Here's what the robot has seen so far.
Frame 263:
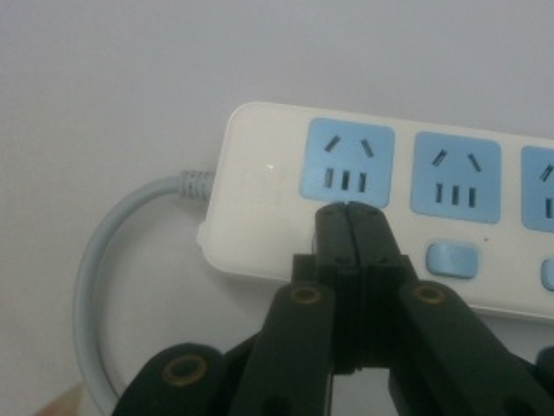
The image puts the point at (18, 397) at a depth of 16.1 cm.
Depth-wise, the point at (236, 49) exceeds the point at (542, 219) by 6.5 cm.
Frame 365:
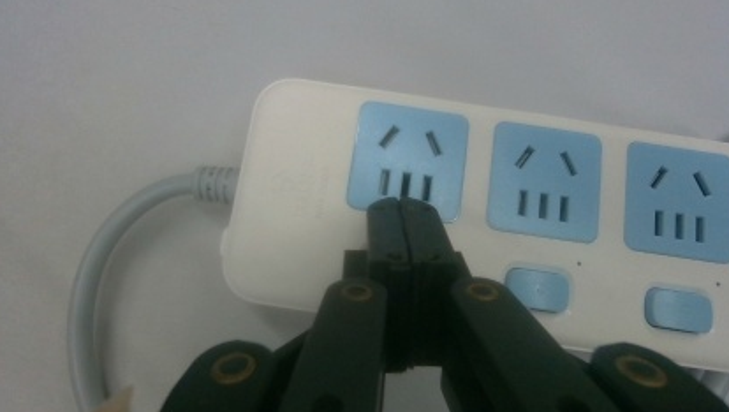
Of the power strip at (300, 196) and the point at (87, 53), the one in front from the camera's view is the power strip at (300, 196).
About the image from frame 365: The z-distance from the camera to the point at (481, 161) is 11.6 cm.
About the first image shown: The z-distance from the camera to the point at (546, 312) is 12.4 cm.
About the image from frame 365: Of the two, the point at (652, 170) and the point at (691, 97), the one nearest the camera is the point at (652, 170).
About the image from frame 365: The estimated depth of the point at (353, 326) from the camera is 6.3 cm.
